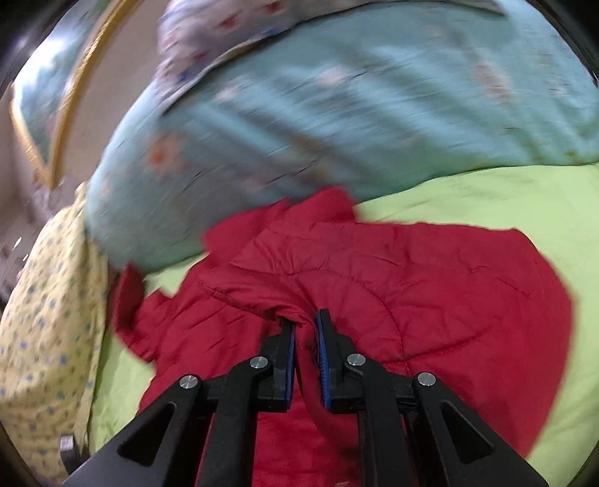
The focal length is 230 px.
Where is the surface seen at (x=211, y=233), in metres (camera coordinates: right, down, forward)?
(-0.168, -0.042, 0.394)

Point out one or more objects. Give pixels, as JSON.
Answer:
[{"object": "yellow patterned cloth", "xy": [45, 306]}]

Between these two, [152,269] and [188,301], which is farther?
[152,269]

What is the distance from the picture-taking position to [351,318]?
13.5 centimetres

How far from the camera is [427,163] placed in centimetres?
27.2

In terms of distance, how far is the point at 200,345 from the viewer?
0.296 m

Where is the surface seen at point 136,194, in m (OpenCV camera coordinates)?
(-0.354, -0.132, 0.381)

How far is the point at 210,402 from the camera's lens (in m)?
0.060

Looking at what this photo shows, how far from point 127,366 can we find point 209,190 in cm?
51.9

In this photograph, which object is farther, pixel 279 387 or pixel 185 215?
pixel 185 215

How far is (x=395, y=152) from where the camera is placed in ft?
0.899

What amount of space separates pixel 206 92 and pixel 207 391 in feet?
1.198

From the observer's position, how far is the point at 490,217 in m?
0.220

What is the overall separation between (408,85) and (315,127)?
5.70 inches

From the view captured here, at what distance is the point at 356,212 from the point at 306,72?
22.0cm

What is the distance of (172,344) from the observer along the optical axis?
0.326m

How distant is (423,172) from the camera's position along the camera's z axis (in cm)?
28.4

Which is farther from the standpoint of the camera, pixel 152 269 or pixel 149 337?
pixel 152 269
